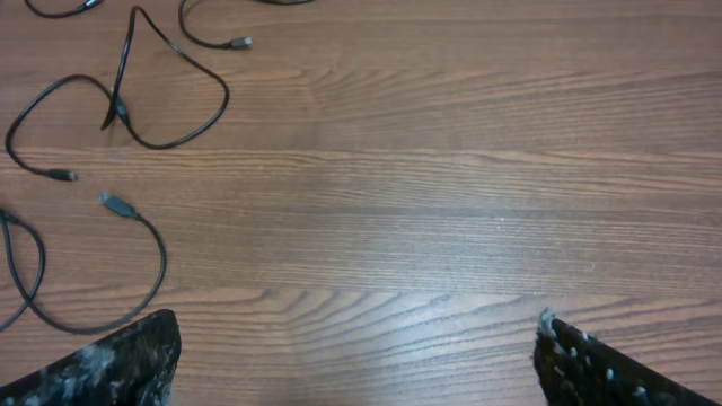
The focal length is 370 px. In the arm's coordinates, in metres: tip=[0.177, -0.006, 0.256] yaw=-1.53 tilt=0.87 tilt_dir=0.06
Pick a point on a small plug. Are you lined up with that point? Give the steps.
Small plug: at (111, 201)
Going straight down, the gripper lands at: (365, 356)
Error right in the image: about -0.280 m
Error up in the image: about 0.155 m
Image right, in the arm's axes = (cos(yaw), sin(yaw)) = (cos(-1.53), sin(-1.53)) = (0.041, -0.999)
Image up, in the arm's axes = (-sin(yaw), cos(yaw)) = (0.999, 0.041)
Move = error right * image right + error up * image up = -0.280 * (0.041, -0.999) + 0.155 * (0.999, 0.041) = (0.143, 0.286) m
New position = tip + move = (0.177, -0.006) + (0.143, 0.286) = (0.320, 0.280) m
Length of the move = sqrt(0.143^2 + 0.286^2) = 0.320 m
Lined up (within 0.02 m)? 0.320 >= 0.02, so no
